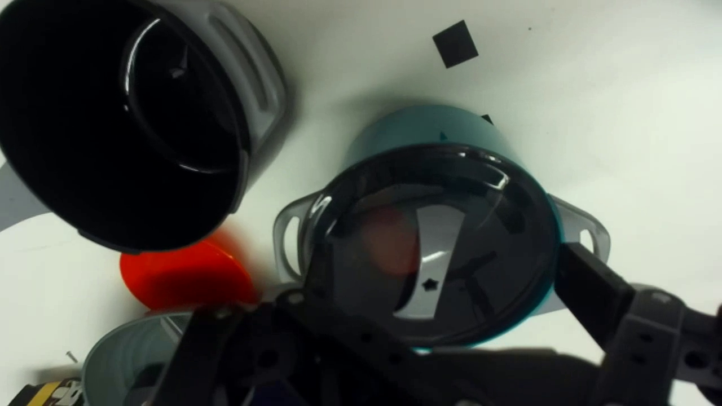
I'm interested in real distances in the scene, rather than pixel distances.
Point <514, 211> and point <613, 180> are 0.121 m apart.
Point <162, 303> and point <45, 238> are 0.098 m apart.
Point <340, 26> and point <417, 61> are 0.044 m apart.
Between point <514, 211> and point <425, 91>, the one lying at greater depth is point <425, 91>.
The camera sees point <613, 180> at a depth of 0.242 m.
The z-distance from the camera to point <417, 61> is 0.221 m.
As for point <162, 303> and point <340, 26>, the farther away is point <162, 303>.
